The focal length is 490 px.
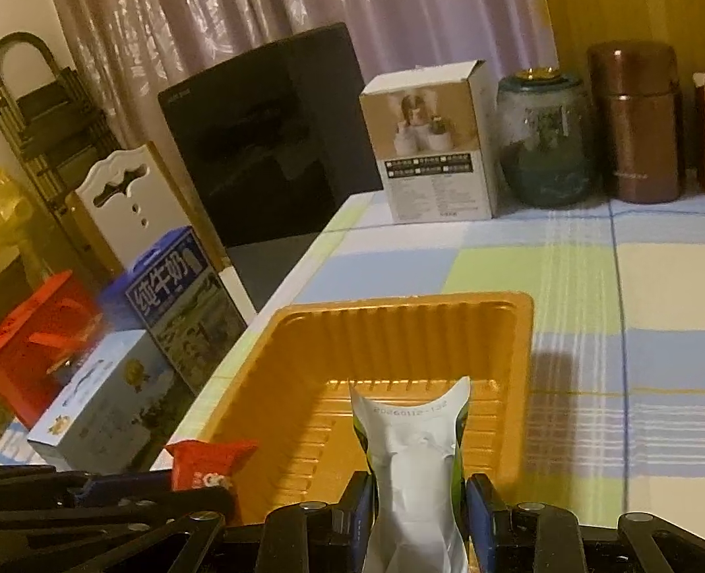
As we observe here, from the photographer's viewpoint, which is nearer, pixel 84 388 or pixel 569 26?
pixel 569 26

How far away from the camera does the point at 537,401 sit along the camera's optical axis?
0.338 m

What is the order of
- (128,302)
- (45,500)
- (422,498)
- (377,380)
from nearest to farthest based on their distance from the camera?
(422,498)
(45,500)
(377,380)
(128,302)

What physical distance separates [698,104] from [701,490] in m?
0.461

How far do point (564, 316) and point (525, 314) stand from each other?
0.351 feet

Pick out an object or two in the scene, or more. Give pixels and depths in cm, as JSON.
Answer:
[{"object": "white-and-green pouch", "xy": [415, 479], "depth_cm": 12.4}]

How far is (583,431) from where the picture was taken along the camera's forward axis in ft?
0.985

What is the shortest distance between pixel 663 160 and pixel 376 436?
1.774 ft

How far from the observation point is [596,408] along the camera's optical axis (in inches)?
12.27

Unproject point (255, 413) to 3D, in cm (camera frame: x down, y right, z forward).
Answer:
(9.3, -7.4, 35.5)

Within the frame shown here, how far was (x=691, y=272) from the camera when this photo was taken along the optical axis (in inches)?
15.51

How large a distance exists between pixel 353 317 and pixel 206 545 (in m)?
0.320

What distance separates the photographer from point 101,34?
1.738m

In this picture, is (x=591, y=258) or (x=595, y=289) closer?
(x=595, y=289)

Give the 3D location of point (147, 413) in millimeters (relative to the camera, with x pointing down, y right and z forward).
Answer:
(211, -370, 803)

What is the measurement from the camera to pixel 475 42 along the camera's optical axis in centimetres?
133.0

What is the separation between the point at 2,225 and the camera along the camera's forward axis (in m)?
1.443

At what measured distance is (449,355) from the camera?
37.4cm
